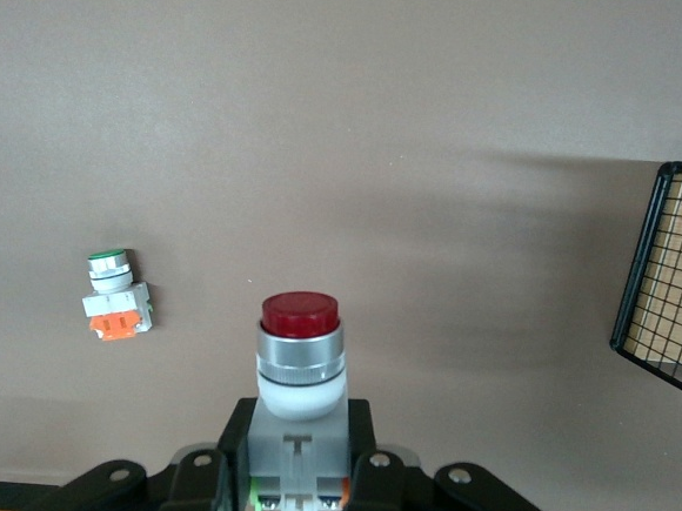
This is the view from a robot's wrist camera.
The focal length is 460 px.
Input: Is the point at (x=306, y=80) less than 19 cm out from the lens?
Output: no
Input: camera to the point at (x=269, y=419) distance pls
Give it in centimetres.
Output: About 13.6 cm.
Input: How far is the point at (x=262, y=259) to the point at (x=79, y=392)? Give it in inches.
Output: 7.4 in or so.
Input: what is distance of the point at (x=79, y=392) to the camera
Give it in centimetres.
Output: That's 36.0 cm.
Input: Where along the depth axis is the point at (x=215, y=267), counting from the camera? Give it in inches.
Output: Close to 13.7 in.
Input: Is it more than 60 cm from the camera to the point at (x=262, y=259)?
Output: no
